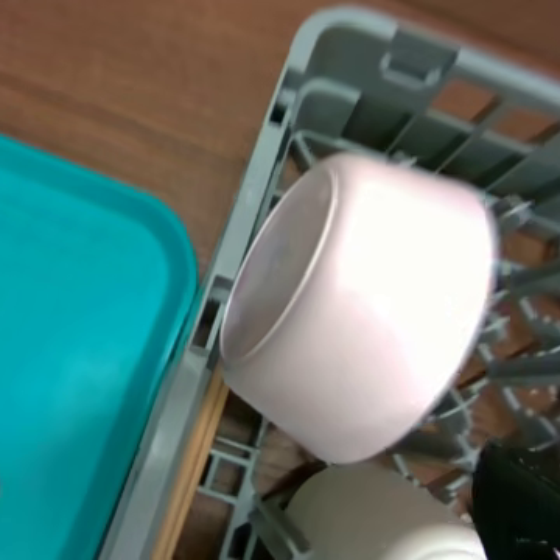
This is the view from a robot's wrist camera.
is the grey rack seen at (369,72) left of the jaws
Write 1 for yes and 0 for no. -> 0
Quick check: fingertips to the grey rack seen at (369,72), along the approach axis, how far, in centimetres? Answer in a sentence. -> The approach depth from the fingertips to the grey rack seen at (369,72) is about 18.7 centimetres.
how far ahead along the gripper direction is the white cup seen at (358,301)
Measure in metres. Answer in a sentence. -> The fingertips would draw even with the white cup seen at (358,301) after a forward move of 0.059 metres.
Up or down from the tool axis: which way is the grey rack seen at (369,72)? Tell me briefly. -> You'd move up.
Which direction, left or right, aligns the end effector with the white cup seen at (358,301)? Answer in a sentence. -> To bring the tool in line with the white cup seen at (358,301), nudge it right.
